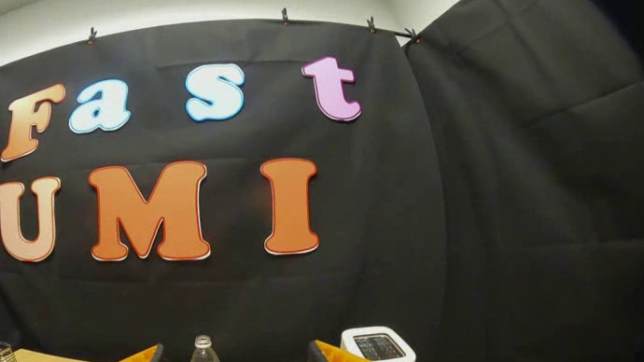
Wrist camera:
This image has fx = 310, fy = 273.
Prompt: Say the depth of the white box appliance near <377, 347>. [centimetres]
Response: 47.4

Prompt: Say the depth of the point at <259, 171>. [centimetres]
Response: 81.8

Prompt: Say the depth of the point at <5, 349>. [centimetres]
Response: 28.2

